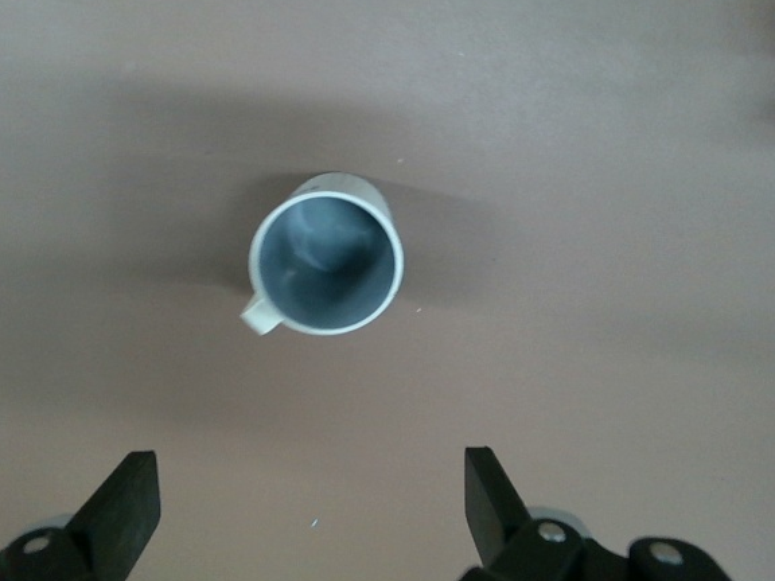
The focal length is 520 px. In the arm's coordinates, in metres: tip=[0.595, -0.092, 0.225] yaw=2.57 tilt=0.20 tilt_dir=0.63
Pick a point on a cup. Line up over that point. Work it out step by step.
Cup: at (324, 254)
Spot straight below the gripper: (352, 256)
Error right in the picture ≈ -0.020 m
Error up in the picture ≈ 0.001 m
Picture right, in the arm's axes = (cos(yaw), sin(yaw)) = (cos(2.57), sin(2.57)) = (-0.841, 0.541)
Picture up, in the arm's axes = (-sin(yaw), cos(yaw)) = (-0.541, -0.841)
Move = error right × picture right + error up × picture up = -0.020 × (-0.841, 0.541) + 0.001 × (-0.541, -0.841) = (0.016, -0.012) m
Goal = tip + move = (0.595, -0.092) + (0.016, -0.012) = (0.611, -0.104) m
Distance to move = √(0.016² + (-0.012)²) = 0.02000 m
Already lined up (within 0.02 m)? 0.02000 ≥ 0.02, so no
